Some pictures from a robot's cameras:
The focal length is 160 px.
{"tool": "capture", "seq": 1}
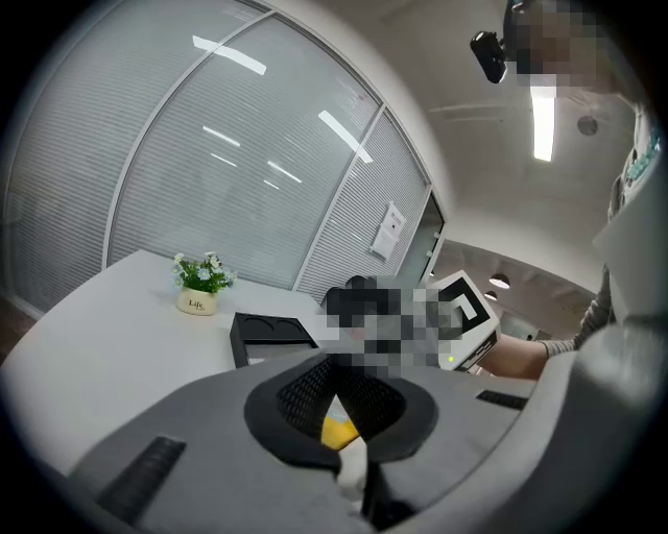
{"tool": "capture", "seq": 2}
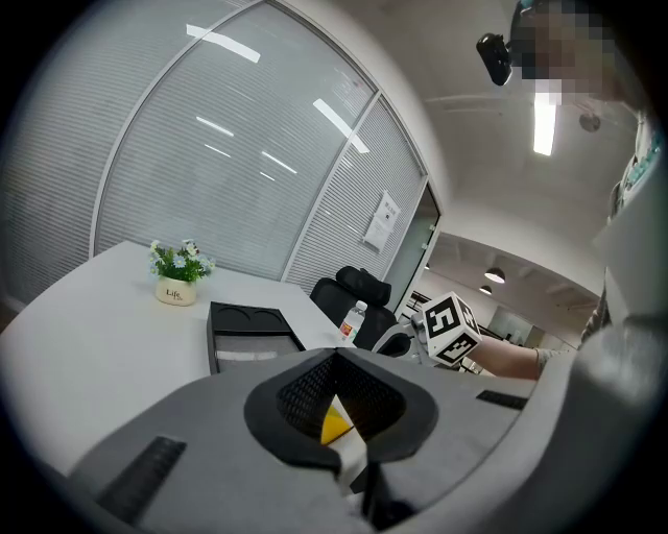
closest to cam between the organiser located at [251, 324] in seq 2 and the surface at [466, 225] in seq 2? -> Looks like the organiser located at [251, 324] in seq 2.
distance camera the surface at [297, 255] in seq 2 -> The depth is 1.01 m.
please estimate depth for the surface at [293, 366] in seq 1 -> Depth: 0.08 m.
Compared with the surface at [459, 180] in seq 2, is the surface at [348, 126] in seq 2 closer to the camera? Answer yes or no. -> yes
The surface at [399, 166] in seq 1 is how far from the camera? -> About 1.27 m from the camera.
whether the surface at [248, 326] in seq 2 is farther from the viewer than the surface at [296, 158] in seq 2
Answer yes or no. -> no
